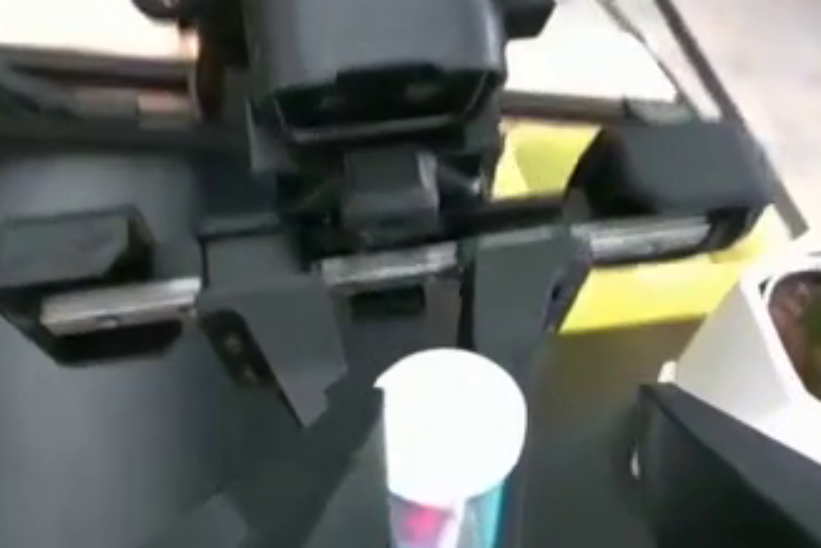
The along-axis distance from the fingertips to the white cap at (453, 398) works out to 2.2 centimetres.
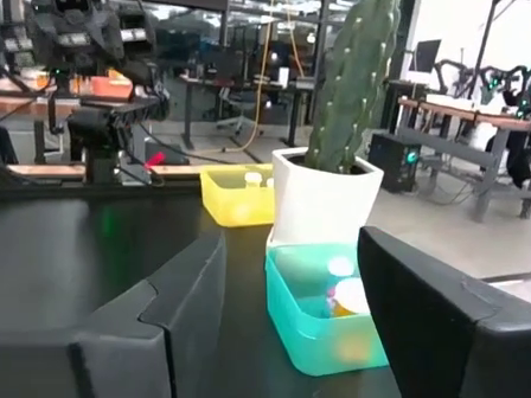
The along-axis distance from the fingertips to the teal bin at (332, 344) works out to 15.2 centimetres.
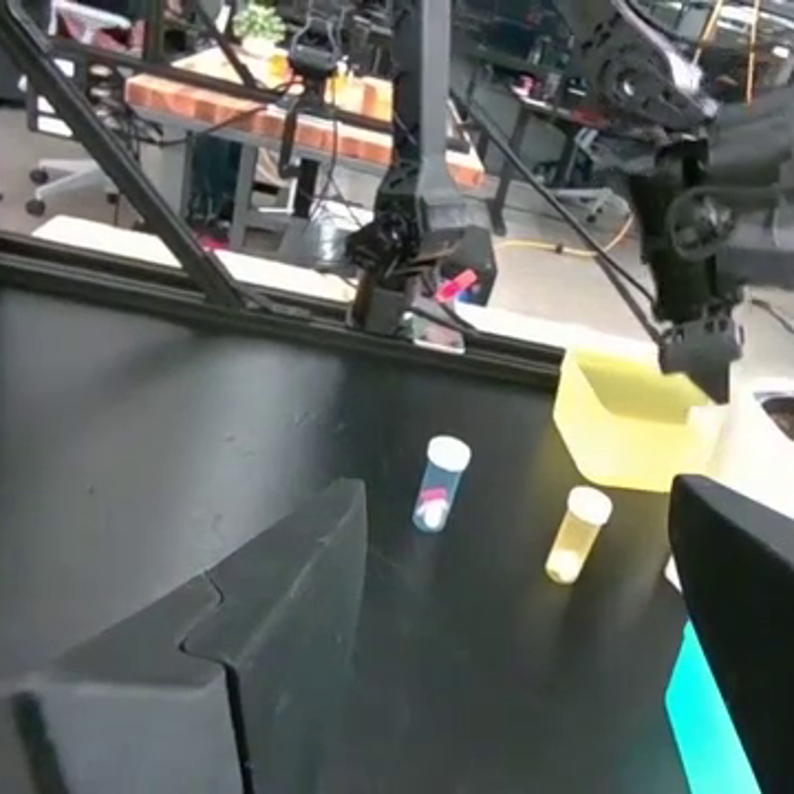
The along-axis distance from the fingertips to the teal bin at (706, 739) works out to 16.8 centimetres.
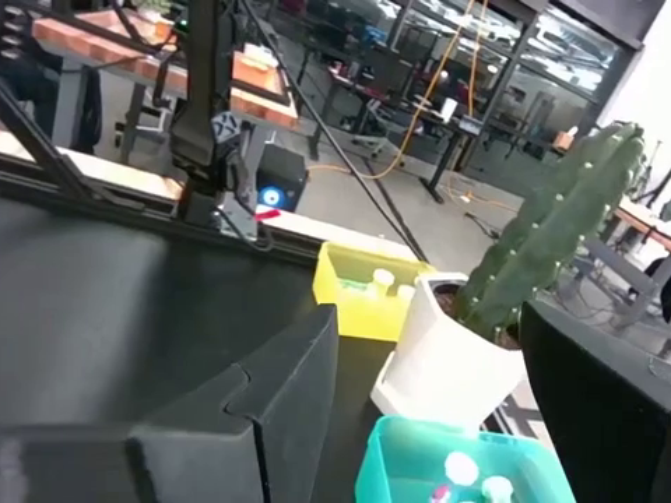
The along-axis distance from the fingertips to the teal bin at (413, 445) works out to 20.9 centimetres.
